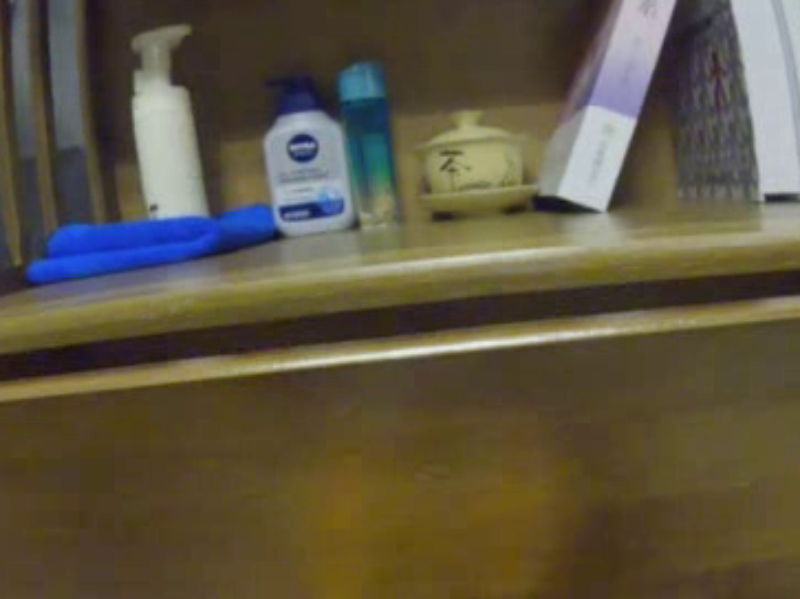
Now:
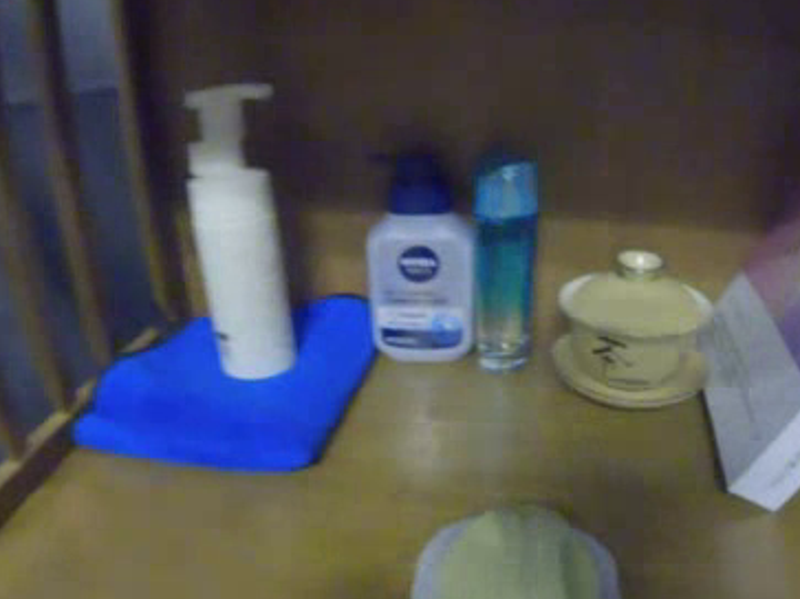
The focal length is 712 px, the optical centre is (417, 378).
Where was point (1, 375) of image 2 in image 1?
out of view
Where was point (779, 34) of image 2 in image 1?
out of view
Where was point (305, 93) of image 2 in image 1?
[214, 58]
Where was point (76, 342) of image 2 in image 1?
[37, 225]
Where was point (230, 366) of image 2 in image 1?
[156, 216]
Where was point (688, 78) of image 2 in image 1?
[477, 6]
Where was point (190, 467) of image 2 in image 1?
[129, 261]
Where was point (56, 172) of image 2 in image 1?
[40, 96]
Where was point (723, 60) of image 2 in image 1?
out of view
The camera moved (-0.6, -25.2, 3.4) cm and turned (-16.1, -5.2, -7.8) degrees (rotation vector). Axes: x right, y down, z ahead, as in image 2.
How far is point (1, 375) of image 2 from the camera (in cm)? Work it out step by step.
In image 1: out of view, so can't triangulate
Estimated depth ≈ 30.4 cm
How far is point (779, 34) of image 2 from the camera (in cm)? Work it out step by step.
In image 1: out of view, so can't triangulate
Estimated depth ≈ 29.5 cm
